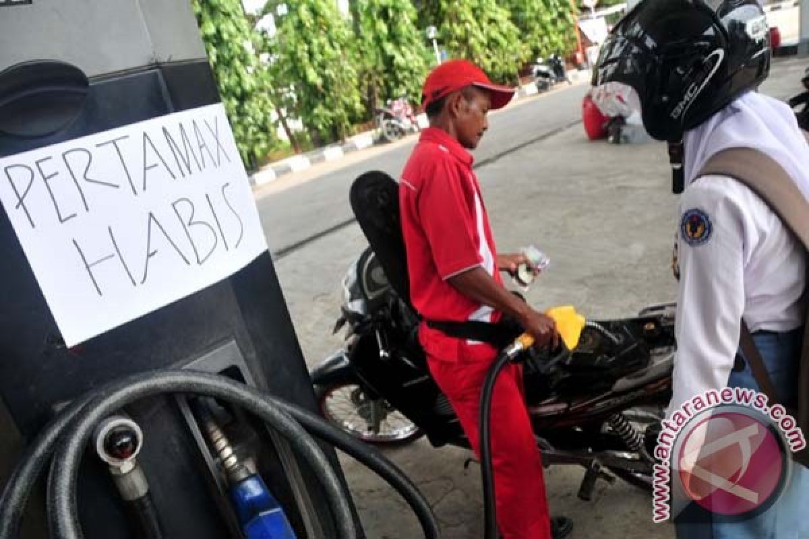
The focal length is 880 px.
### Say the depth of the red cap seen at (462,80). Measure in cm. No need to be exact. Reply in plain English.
The distance between the lens and the red cap seen at (462,80) is 256 centimeters.

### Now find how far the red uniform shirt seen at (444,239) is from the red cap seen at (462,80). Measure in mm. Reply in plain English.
distance from the red cap seen at (462,80) to the red uniform shirt seen at (444,239) is roughly 482 millimeters

